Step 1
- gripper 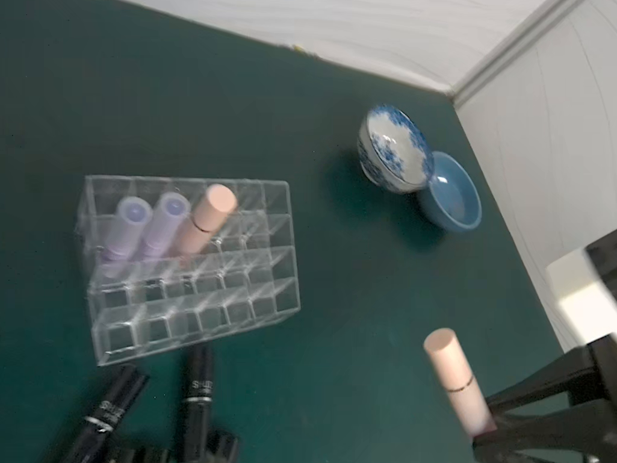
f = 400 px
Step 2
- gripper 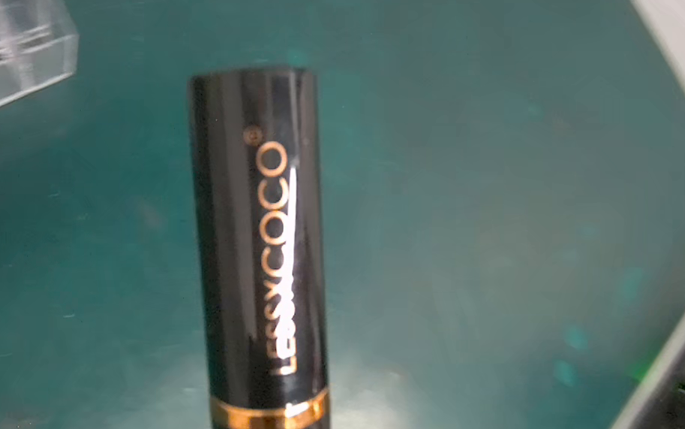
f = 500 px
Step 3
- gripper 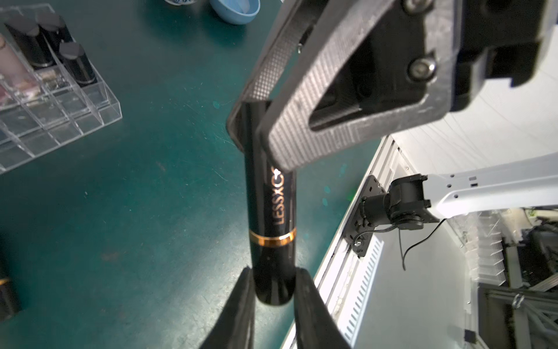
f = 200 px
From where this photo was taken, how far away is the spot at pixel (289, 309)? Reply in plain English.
The spot at pixel (289, 309) sits about 322 mm away.

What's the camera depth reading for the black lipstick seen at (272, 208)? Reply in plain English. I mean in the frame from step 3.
Around 78 mm.

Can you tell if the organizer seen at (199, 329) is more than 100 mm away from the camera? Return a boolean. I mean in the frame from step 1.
True

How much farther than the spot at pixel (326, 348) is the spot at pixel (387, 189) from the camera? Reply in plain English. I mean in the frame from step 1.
Estimated 154 mm.

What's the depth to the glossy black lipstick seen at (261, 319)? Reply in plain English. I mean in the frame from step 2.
Close to 76 mm.

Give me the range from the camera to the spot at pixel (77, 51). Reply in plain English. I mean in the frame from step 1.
It's 386 mm away.

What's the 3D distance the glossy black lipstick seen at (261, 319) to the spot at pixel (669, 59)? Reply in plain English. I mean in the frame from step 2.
approx 612 mm

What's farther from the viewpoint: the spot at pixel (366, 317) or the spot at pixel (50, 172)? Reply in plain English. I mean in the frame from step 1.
It's the spot at pixel (366, 317).

